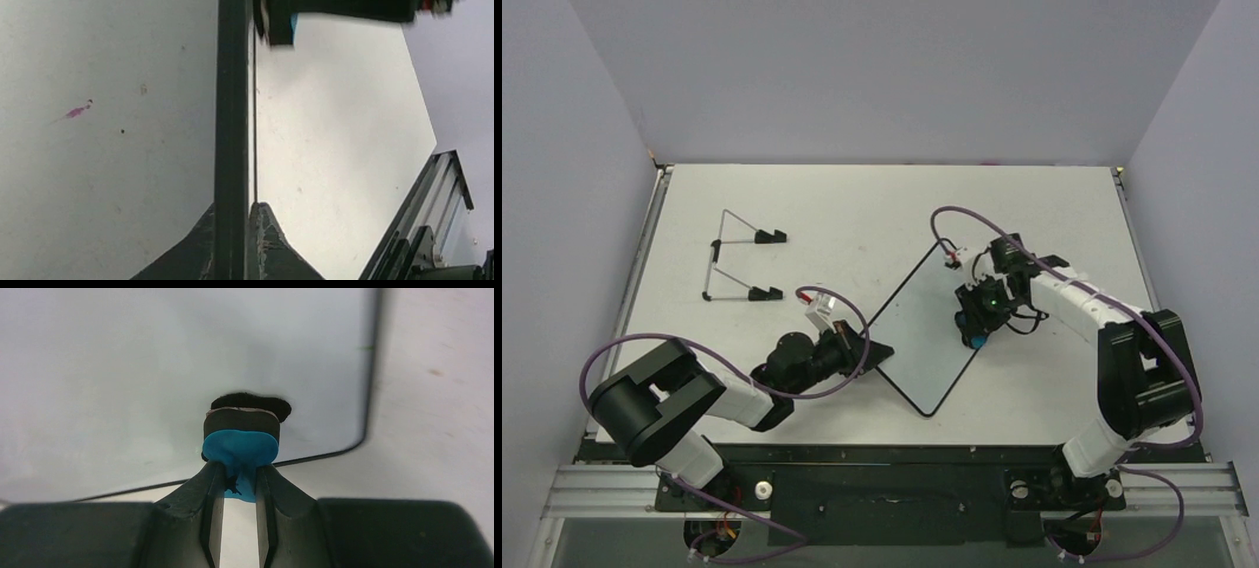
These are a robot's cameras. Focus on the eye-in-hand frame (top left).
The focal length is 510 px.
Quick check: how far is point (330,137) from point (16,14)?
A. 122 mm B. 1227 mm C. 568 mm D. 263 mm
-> D
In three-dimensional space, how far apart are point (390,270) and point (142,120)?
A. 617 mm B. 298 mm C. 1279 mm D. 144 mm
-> B
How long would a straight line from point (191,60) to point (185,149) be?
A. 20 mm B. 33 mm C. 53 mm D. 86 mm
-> C
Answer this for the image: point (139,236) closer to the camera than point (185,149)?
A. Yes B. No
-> A
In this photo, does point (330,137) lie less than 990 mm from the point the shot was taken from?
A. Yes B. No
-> A
